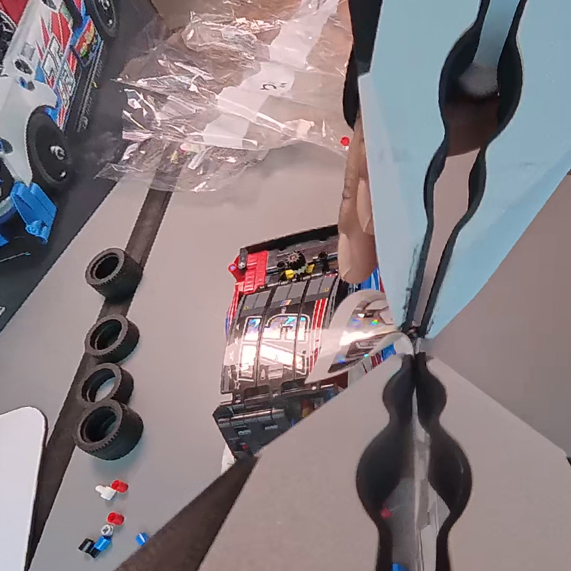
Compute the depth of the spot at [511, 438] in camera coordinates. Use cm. 9.0 centimetres.
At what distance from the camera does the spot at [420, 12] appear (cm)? 15.1 centimetres.
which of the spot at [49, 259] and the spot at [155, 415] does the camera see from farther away The spot at [49, 259].
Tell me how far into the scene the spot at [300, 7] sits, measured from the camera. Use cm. 59.2 centimetres.
